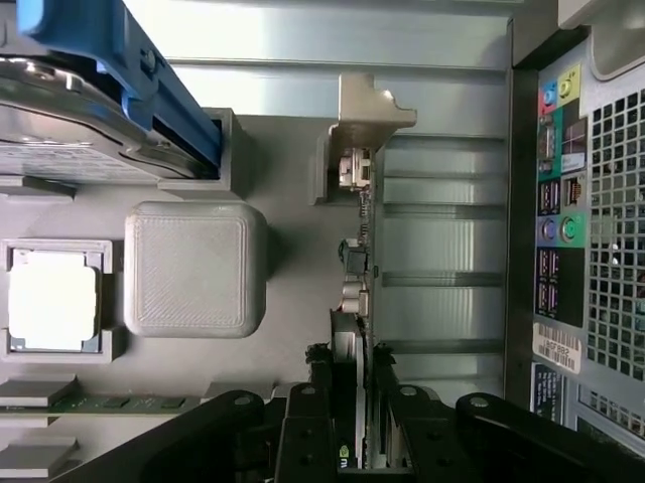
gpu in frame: 1.
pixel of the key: Not in the image.
